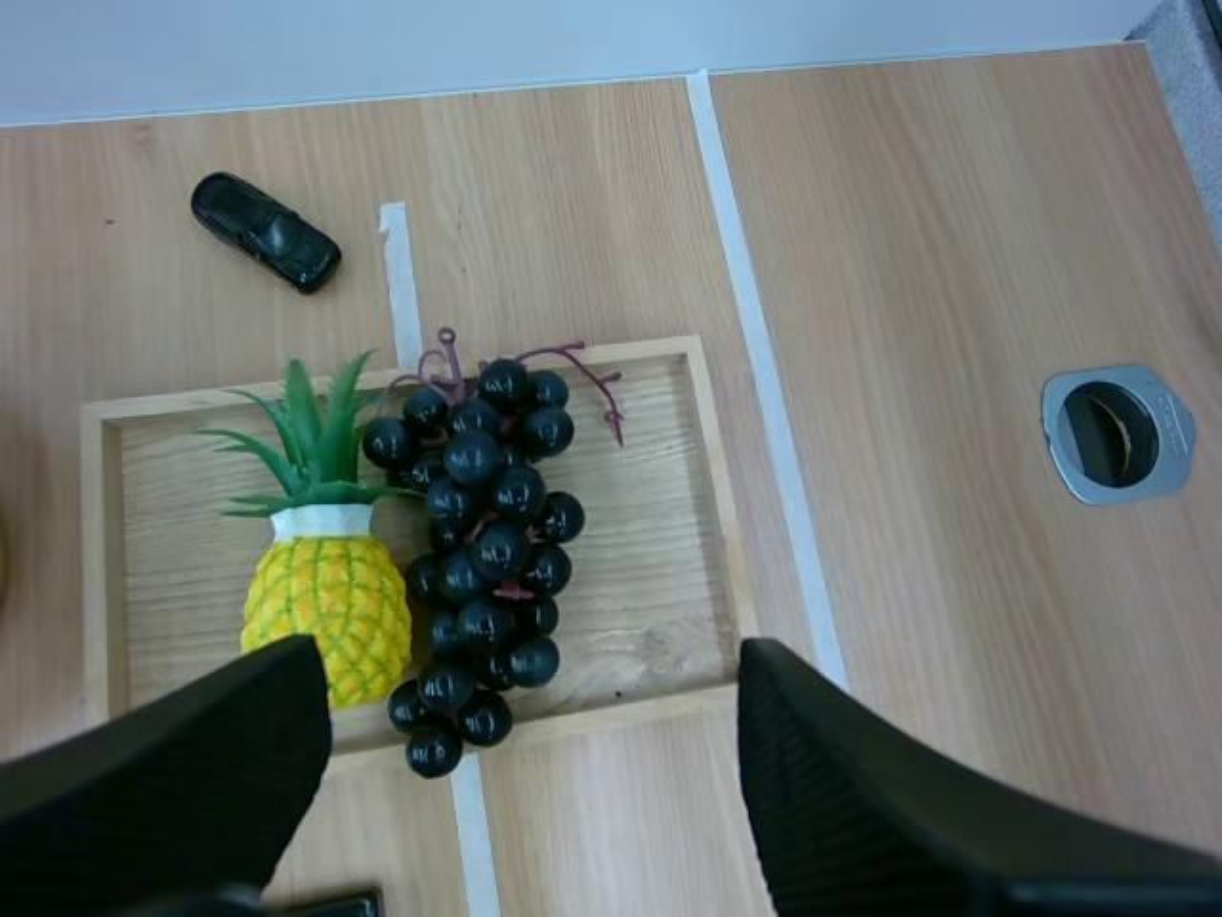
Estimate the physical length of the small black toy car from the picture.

7.0 centimetres

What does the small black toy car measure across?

2.6 centimetres

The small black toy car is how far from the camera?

32.7 centimetres

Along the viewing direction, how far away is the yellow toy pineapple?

25.7 centimetres

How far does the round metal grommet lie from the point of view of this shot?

37.4 centimetres

